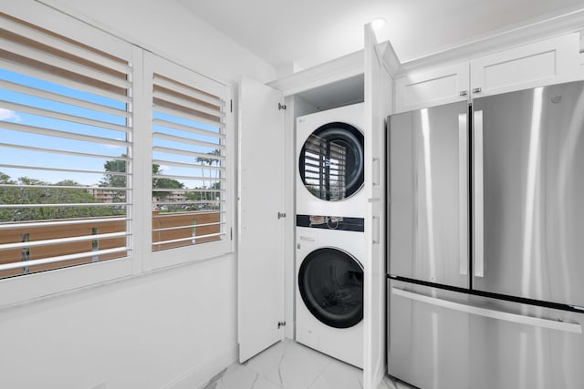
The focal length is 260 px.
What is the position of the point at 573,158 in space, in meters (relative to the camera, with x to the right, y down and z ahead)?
(1.35, -0.17, 1.22)

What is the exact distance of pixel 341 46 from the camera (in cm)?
210

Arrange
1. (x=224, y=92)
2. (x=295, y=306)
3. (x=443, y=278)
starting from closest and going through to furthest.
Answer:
(x=443, y=278), (x=224, y=92), (x=295, y=306)

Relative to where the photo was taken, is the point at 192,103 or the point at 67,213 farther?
the point at 192,103

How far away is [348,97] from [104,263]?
223 cm

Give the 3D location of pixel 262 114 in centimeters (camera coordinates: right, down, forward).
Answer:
(-24, -66, 209)

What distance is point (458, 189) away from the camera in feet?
4.88

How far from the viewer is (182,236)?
167cm

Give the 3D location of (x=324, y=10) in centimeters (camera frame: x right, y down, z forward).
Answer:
(21, -121, 167)

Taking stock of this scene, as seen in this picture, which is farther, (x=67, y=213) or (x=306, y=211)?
(x=306, y=211)

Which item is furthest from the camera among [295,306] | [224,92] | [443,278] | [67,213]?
[295,306]

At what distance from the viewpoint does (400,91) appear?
6.13 feet

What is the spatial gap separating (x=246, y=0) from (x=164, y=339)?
2.17 metres

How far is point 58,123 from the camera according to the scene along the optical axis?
3.87 ft

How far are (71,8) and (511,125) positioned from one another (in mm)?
2243

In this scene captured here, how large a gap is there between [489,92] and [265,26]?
155 centimetres

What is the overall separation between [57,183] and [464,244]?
6.93 ft

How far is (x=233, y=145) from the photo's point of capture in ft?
6.46

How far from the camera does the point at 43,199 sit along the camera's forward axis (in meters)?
1.13

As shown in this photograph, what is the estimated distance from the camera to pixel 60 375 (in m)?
1.17

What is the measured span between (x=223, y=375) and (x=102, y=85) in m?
2.00

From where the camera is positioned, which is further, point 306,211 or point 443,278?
point 306,211

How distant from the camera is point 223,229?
192 cm
